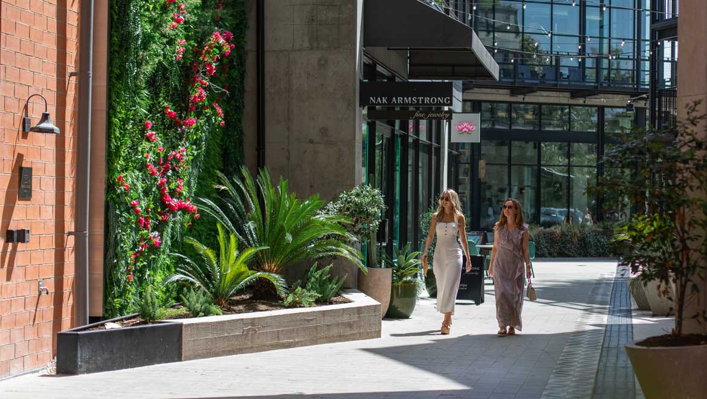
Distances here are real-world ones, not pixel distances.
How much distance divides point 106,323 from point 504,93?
1130 inches

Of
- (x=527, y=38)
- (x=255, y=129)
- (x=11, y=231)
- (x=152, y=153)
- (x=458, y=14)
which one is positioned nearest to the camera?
(x=11, y=231)

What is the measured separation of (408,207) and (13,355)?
1171cm

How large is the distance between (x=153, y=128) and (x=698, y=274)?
6.03 meters

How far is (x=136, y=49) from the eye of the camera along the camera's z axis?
9.59 m

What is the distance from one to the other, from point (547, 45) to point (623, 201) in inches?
1179

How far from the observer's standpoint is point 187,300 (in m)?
9.89

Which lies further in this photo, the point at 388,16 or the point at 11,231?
the point at 388,16

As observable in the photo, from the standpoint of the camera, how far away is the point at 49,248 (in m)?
8.65

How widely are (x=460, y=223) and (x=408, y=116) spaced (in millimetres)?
2324

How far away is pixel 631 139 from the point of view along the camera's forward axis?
6895mm

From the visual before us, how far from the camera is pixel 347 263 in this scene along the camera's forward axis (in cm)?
1266

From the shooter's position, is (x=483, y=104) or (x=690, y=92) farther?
(x=483, y=104)

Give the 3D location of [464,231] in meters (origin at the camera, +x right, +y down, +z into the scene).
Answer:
(1.47, 0.43, 12.15)

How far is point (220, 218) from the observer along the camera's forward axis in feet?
37.1

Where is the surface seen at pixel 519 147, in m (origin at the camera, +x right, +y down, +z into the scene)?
(6.68, -2.08, 36.97)

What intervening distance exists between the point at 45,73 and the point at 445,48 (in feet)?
22.9

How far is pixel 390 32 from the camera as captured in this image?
1362cm

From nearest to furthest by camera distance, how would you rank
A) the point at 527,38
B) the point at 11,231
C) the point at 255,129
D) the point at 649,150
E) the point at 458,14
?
the point at 649,150
the point at 11,231
the point at 255,129
the point at 458,14
the point at 527,38

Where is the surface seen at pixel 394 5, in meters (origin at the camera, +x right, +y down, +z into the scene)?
(0.62, -2.90, 13.73)

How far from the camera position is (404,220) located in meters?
18.6

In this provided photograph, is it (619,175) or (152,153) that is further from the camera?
(152,153)

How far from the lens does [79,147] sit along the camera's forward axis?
903cm
